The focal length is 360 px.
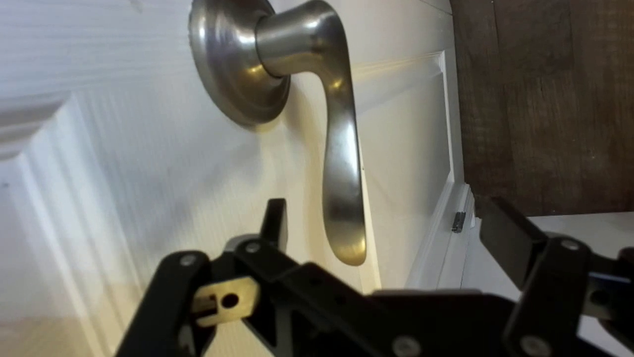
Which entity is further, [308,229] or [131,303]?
[308,229]

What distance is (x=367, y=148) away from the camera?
0.33 m

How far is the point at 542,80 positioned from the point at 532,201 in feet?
1.05

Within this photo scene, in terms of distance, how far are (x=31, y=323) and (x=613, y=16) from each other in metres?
1.09

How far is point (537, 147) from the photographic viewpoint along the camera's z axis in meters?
0.95

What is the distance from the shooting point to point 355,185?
161 millimetres

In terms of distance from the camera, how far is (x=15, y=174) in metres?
0.09

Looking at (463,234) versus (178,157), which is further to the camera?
(463,234)

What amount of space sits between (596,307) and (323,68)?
0.417 feet

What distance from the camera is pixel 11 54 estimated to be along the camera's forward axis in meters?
0.09

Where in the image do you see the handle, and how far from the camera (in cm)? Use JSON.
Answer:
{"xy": [342, 183], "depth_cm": 16.2}

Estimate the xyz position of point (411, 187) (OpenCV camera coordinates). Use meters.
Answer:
(0.124, 0.010, 0.487)

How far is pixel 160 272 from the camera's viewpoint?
0.10m

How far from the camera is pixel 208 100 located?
14.7 centimetres

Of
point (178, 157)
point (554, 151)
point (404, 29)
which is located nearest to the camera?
point (178, 157)

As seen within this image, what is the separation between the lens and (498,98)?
95.1cm

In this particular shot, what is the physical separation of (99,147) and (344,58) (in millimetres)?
98

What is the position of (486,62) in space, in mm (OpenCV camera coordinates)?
(430, -302, 935)
